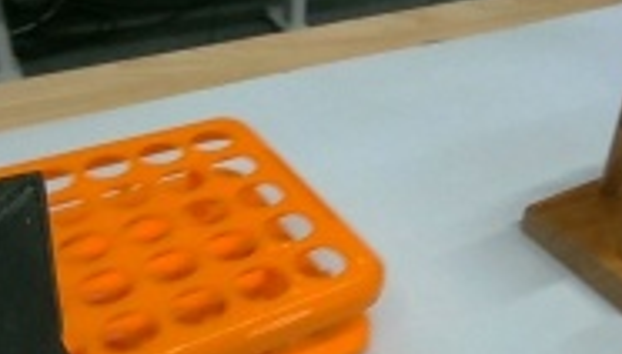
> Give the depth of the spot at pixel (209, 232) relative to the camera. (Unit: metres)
About 0.264 metres.
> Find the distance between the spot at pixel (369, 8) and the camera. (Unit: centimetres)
About 218.8 centimetres.
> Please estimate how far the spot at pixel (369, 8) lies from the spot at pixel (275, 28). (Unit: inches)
About 12.8 inches.
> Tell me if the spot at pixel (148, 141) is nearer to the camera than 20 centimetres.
Nope.
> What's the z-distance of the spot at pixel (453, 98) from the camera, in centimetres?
About 46.0 centimetres.
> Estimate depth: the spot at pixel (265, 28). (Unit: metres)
About 2.036 metres.
